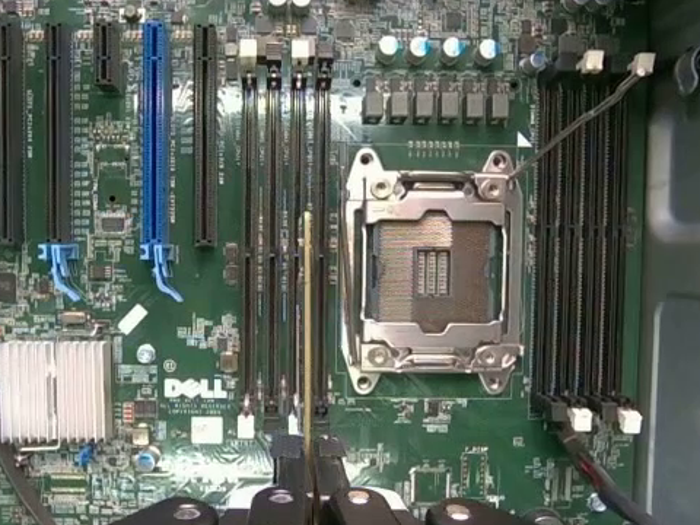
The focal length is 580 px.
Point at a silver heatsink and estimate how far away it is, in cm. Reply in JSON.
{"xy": [53, 381], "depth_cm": 23.8}
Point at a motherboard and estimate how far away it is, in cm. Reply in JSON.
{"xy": [267, 223], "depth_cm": 24.1}
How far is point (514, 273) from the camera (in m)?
0.243
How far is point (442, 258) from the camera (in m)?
0.242
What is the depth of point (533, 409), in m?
0.246
